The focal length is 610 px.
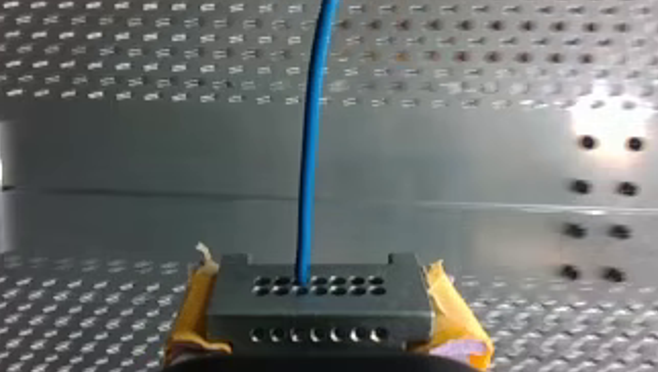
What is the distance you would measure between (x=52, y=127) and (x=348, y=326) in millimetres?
394

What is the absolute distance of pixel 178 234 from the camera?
0.446 metres

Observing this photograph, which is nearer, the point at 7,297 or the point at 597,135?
the point at 597,135

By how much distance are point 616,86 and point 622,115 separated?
0.019 m

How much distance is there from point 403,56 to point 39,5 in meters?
0.253

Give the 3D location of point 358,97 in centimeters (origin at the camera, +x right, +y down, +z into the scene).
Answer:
(2.0, -6.1, 42.3)

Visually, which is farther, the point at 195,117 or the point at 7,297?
the point at 7,297

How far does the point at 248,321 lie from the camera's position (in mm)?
106

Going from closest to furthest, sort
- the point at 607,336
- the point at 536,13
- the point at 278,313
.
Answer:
the point at 278,313 → the point at 536,13 → the point at 607,336

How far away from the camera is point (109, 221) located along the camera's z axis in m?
0.447

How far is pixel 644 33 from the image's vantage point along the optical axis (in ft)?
1.333

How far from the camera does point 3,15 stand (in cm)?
42.6

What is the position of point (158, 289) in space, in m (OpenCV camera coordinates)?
(-0.127, 0.077, 0.453)

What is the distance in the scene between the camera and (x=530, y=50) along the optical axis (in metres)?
0.411

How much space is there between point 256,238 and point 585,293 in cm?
23.5

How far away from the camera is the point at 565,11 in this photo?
0.407 meters

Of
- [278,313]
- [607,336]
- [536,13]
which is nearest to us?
[278,313]

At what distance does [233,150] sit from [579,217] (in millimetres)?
243

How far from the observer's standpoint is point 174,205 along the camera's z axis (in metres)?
0.442

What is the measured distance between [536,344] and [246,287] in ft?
1.252

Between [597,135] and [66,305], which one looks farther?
[66,305]

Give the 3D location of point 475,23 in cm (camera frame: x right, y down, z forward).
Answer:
(9.6, -10.6, 41.1)

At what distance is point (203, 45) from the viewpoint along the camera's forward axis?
422 millimetres
